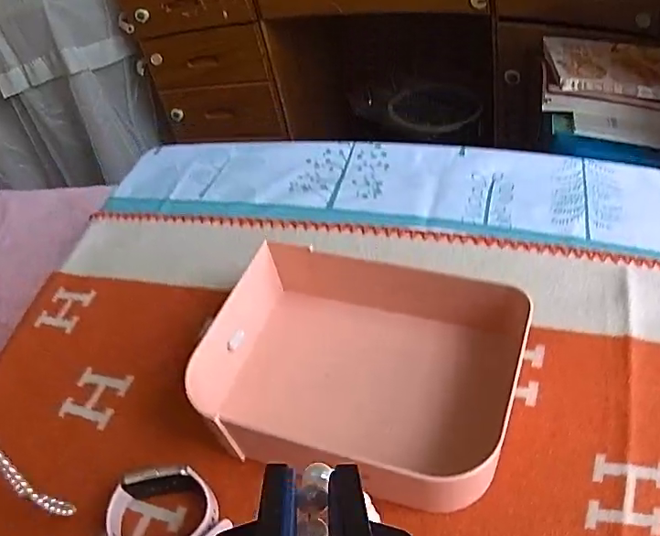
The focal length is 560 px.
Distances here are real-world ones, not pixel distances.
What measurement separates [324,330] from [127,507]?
171mm

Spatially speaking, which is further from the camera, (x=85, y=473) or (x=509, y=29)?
(x=509, y=29)

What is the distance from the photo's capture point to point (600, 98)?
2.593 ft

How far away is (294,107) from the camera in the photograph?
4.445 ft

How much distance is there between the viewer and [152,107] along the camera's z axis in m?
1.499

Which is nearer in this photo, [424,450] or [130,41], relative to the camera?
[424,450]

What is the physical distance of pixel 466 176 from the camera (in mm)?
471

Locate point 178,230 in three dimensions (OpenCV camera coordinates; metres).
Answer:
(-0.132, -0.035, 0.481)

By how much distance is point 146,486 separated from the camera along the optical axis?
0.961 ft

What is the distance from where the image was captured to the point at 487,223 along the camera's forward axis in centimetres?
42.3

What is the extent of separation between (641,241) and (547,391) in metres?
0.164

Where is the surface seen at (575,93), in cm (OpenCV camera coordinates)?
(38.4, -28.4, 79.8)

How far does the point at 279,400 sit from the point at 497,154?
0.992 feet

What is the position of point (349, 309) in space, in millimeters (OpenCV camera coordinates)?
(13, 28, 379)

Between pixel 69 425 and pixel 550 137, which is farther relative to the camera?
pixel 550 137

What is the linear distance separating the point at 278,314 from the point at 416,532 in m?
0.179

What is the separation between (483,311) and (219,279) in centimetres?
20.1

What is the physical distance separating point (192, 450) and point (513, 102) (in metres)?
1.040

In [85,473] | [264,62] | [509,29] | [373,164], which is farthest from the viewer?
[264,62]

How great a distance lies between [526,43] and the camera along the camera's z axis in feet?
3.334

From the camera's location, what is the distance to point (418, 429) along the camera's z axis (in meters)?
0.308

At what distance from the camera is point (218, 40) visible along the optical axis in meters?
1.217

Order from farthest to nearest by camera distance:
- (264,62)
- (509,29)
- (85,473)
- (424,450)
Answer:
(264,62) → (509,29) → (85,473) → (424,450)
